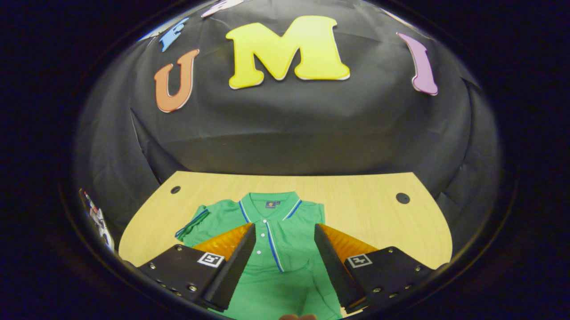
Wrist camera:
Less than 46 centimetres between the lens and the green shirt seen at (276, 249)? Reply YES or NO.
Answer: YES
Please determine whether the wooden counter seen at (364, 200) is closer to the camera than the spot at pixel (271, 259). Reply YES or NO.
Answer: NO
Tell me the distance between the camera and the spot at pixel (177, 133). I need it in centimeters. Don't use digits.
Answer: forty-seven centimetres
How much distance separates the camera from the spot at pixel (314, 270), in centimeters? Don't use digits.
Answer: twenty centimetres
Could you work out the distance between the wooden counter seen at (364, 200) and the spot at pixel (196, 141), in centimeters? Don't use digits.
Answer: sixty-four centimetres
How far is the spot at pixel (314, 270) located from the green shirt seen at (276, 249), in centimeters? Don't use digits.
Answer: ten centimetres
